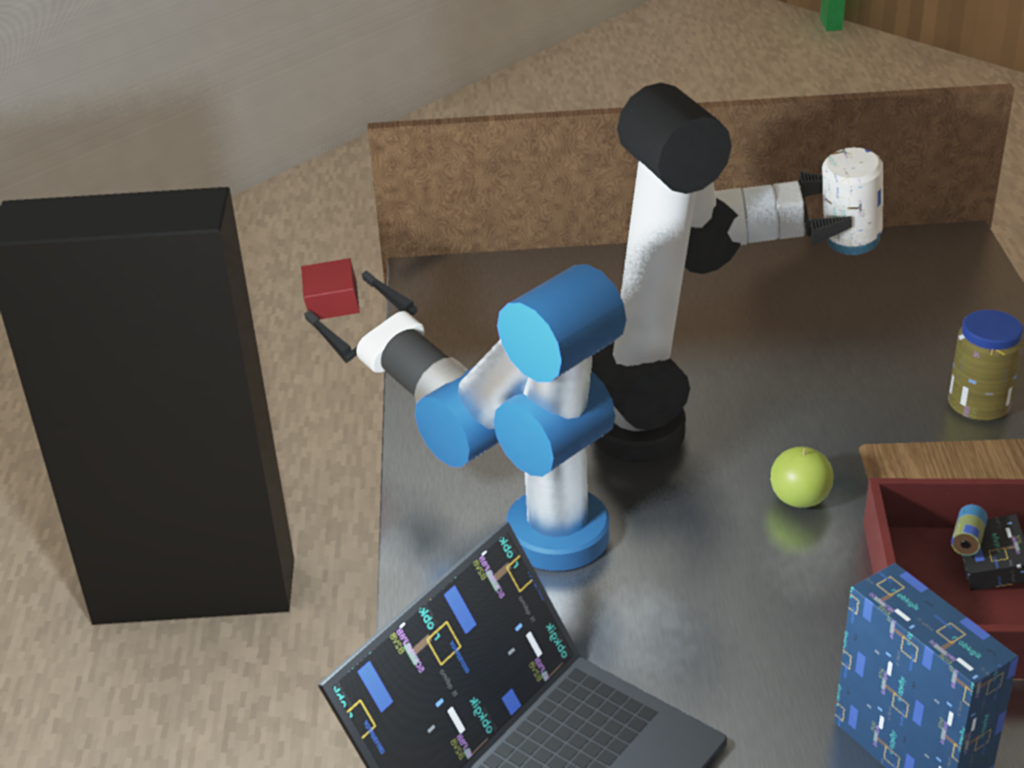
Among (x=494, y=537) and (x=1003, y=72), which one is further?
(x=1003, y=72)

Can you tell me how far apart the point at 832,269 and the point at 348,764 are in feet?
3.71

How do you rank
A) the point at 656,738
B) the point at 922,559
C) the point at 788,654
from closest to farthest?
the point at 656,738, the point at 788,654, the point at 922,559

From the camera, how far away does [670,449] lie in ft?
6.62

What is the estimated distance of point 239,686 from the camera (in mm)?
2630

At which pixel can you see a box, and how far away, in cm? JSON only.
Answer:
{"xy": [920, 678], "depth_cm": 147.7}

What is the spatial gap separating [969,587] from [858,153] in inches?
22.71

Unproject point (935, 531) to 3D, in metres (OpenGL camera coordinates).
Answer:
(0.530, -0.185, -1.877)

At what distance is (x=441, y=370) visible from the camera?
1.88 m

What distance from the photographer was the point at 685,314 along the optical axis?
2.30 m

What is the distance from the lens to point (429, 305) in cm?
235.0

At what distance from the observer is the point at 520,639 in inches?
65.57

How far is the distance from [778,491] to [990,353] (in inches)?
13.90

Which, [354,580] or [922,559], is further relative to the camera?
[354,580]

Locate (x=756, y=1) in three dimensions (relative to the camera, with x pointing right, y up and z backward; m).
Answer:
(0.816, 1.277, -5.005)

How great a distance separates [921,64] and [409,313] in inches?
119.71

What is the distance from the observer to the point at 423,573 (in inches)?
73.21

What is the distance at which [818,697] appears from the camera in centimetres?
167.1

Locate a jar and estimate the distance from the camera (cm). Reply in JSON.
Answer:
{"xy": [854, 198], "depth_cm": 194.0}
